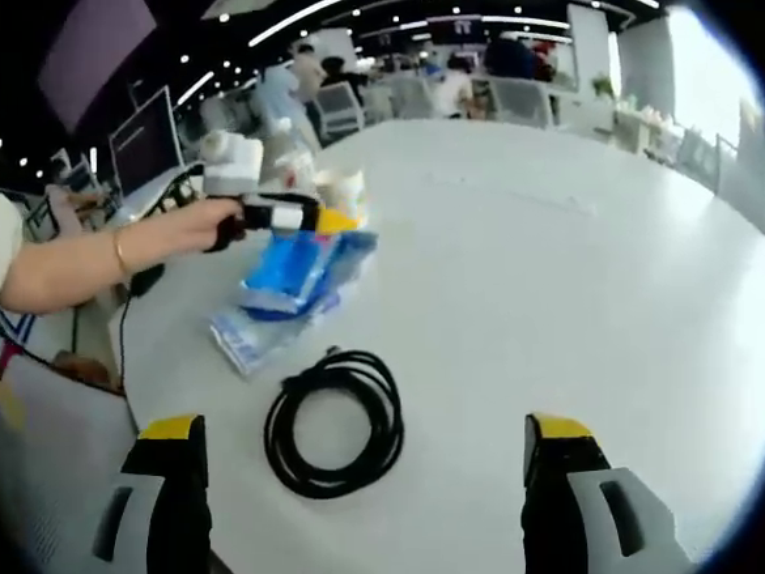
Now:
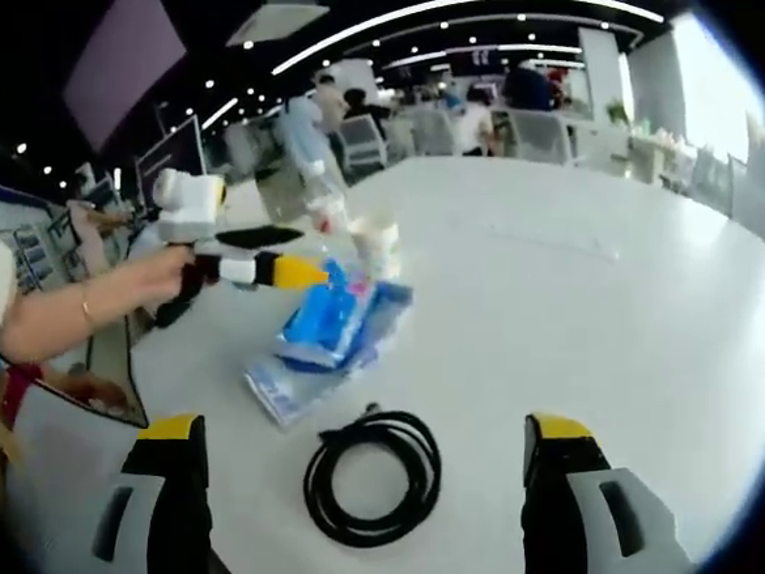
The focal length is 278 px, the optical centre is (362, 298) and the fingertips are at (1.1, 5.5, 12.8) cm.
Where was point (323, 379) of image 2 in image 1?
[286, 326]
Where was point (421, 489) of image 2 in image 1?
[383, 434]
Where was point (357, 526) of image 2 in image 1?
[319, 477]
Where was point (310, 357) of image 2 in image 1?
[273, 305]
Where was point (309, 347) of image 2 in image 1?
[272, 294]
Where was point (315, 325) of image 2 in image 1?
[278, 273]
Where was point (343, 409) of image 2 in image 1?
[304, 354]
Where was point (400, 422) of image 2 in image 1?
[361, 364]
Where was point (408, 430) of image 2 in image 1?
[368, 372]
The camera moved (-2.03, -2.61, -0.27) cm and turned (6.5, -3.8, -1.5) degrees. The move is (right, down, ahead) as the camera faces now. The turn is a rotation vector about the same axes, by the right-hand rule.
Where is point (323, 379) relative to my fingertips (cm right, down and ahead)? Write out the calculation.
Match in image 1: (286, 326)
Lens distortion: too large to triangulate
Estimated depth ≈ 27.8 cm
Right of the camera ≈ -4.0 cm
Down from the camera ≈ 8.5 cm
From the fingertips = (right, down, depth) − fingertips = (-4.0, 8.5, 27.8) − (1.1, 5.5, 12.8) = (-5.1, 3.0, 15.0) cm
Would the fingertips close on that exact spot? no
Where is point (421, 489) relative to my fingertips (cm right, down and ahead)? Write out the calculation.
Match in image 1: (383, 434)
Lens distortion: too large to triangulate
Estimated depth ≈ 16.7 cm
Right of the camera ≈ 4.4 cm
Down from the camera ≈ 14.2 cm
From the fingertips = (right, down, depth) − fingertips = (4.4, 14.2, 16.7) − (1.1, 5.5, 12.8) = (3.3, 8.7, 3.9) cm
Would the fingertips close on that exact spot? no
